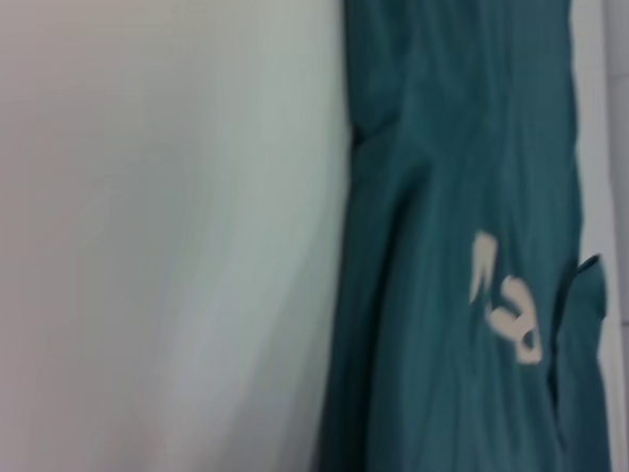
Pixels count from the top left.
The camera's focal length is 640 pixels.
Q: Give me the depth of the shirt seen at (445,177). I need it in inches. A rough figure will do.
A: Around 12 in
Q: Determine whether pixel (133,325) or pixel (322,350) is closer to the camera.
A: Pixel (133,325)
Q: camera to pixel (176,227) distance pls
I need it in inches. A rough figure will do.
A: Around 6 in
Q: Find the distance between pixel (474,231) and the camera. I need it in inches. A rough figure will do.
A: Around 13 in
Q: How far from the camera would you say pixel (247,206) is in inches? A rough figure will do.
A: Around 7 in
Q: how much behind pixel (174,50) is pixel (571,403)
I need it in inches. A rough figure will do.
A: Around 13 in
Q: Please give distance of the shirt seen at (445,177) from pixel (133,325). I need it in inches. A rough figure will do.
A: Around 8 in
